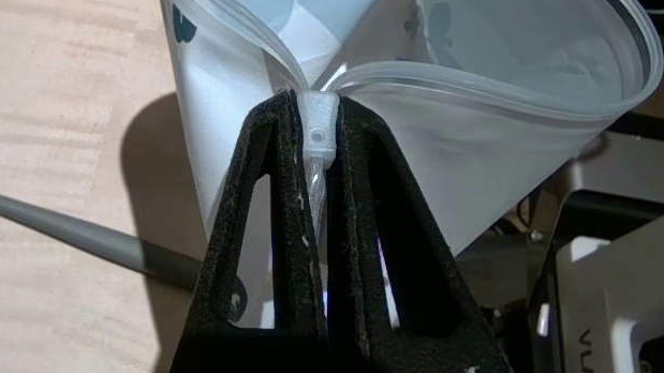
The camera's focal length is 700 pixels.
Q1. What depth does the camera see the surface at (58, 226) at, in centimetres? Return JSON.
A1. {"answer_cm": 24.3}

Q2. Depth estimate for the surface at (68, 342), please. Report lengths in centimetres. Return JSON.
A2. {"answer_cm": 23.5}

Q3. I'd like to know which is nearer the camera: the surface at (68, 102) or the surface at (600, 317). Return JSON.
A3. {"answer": "surface at (68, 102)"}

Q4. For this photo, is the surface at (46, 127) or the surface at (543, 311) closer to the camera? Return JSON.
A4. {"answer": "surface at (46, 127)"}

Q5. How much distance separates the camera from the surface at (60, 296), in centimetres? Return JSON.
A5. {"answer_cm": 24.0}

